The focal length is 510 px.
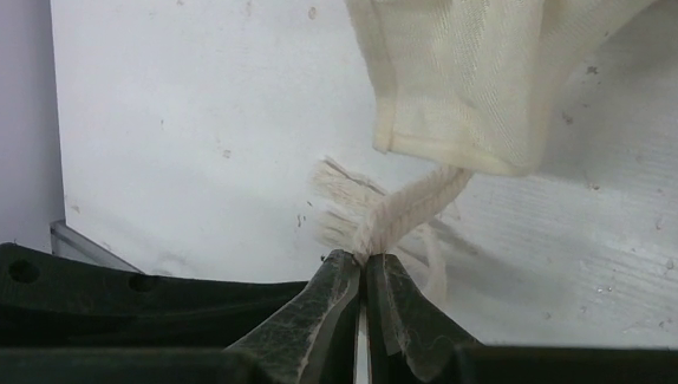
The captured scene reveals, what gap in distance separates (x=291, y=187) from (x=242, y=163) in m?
0.051

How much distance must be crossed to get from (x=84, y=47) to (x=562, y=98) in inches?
17.75

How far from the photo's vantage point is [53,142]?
1.930 feet

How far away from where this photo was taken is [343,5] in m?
0.293

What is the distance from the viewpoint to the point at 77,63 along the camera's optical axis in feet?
1.693

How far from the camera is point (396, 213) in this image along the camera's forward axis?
0.156 meters

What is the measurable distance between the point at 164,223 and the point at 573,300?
1.139 feet

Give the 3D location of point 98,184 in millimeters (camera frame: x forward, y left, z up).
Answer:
(531, 241, 7)

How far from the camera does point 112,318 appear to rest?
0.157 meters

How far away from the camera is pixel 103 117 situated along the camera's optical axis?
0.500 metres

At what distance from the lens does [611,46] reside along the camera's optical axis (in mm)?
204

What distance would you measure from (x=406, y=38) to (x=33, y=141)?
55.0 centimetres

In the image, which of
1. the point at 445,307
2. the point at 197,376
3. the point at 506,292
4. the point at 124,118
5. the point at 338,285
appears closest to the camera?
the point at 197,376

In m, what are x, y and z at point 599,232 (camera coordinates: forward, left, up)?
(0.218, -0.115, -0.018)

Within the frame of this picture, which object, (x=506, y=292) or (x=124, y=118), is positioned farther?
(x=124, y=118)

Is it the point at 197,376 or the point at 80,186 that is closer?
the point at 197,376

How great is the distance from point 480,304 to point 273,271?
16.2cm

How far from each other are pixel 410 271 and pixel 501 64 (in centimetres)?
17.6

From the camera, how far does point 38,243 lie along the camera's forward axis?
2.004 ft

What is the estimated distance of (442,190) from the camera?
0.542ft

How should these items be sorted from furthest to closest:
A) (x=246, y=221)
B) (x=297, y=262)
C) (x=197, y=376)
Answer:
(x=246, y=221), (x=297, y=262), (x=197, y=376)

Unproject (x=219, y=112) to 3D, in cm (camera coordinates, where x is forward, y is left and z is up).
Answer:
(38.3, 8.7, 5.8)

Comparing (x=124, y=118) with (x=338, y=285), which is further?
(x=124, y=118)
